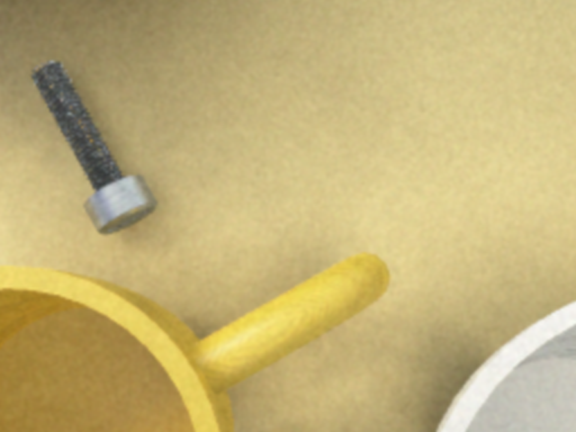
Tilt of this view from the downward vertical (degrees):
6°
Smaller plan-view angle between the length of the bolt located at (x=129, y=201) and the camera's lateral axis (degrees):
61°
